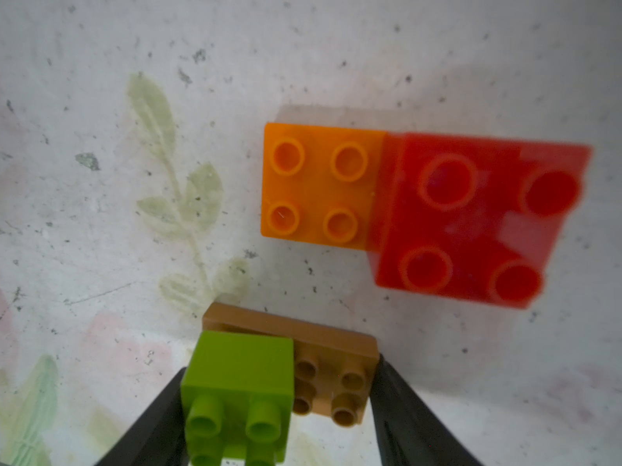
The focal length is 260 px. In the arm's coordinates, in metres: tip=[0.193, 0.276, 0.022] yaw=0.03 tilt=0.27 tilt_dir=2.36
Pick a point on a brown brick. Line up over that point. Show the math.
Brown brick: pixel (336, 389)
Where the gripper would land: (282, 378)
Gap right in the picture: about 0.019 m
Gap up in the picture: about -0.003 m
Picture right, in the arm's axes = (cos(yaw), sin(yaw)) = (cos(0.03), sin(0.03)) = (1.000, 0.030)
Picture up, in the arm's axes = (-sin(yaw), cos(yaw)) = (-0.030, 1.000)
Move = gap right * picture right + gap up * picture up = 0.019 * (1.000, 0.030) + (-0.003) * (-0.030, 1.000) = (0.019, -0.002) m
New position = tip + move = (0.193, 0.276) + (0.019, -0.002) = (0.212, 0.274) m
Distance to move = sqrt(0.019^2 + (-0.002)^2) = 0.019 m
Lined up to begin with (within 0.02 m)? 0.019 < 0.02, so yes
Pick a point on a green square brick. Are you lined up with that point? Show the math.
Green square brick: pixel (238, 377)
Where the gripper would land: (282, 378)
Gap right in the picture: about -0.010 m
Gap up in the picture: about 0.015 m
Picture right, in the arm's axes = (cos(yaw), sin(yaw)) = (cos(0.03), sin(0.03)) = (1.000, 0.030)
Picture up, in the arm's axes = (-sin(yaw), cos(yaw)) = (-0.030, 1.000)
Move = gap right * picture right + gap up * picture up = -0.010 * (1.000, 0.030) + 0.015 * (-0.030, 1.000) = (-0.010, 0.015) m
New position = tip + move = (0.193, 0.276) + (-0.010, 0.015) = (0.183, 0.291) m
Distance to move = sqrt((-0.010)^2 + 0.015^2) = 0.018 m
Lined up (within 0.02 m)? 0.018 < 0.02, so yes
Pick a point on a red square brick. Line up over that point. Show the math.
Red square brick: pixel (478, 219)
Where the gripper would land: (282, 378)
Gap right in the picture: about 0.041 m
Gap up in the picture: about 0.063 m
Picture right, in the arm's axes = (cos(yaw), sin(yaw)) = (cos(0.03), sin(0.03)) = (1.000, 0.030)
Picture up, in the arm's axes = (-sin(yaw), cos(yaw)) = (-0.030, 1.000)
Move = gap right * picture right + gap up * picture up = 0.041 * (1.000, 0.030) + 0.063 * (-0.030, 1.000) = (0.039, 0.064) m
New position = tip + move = (0.193, 0.276) + (0.039, 0.064) = (0.232, 0.340) m
Distance to move = sqrt(0.039^2 + 0.064^2) = 0.075 m
Lined up to begin with (within 0.02 m)? 0.075 >= 0.02, so no
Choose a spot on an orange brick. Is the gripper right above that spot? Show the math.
Orange brick: pixel (319, 186)
Where the gripper would land: (282, 378)
Gap right in the picture: about 0.010 m
Gap up in the picture: about 0.065 m
Picture right, in the arm's axes = (cos(yaw), sin(yaw)) = (cos(0.03), sin(0.03)) = (1.000, 0.030)
Picture up, in the arm's axes = (-sin(yaw), cos(yaw)) = (-0.030, 1.000)
Move = gap right * picture right + gap up * picture up = 0.010 * (1.000, 0.030) + 0.065 * (-0.030, 1.000) = (0.008, 0.065) m
New position = tip + move = (0.193, 0.276) + (0.008, 0.065) = (0.201, 0.341) m
Distance to move = sqrt(0.008^2 + 0.065^2) = 0.065 m
Lined up (within 0.02 m)? 0.065 >= 0.02, so no
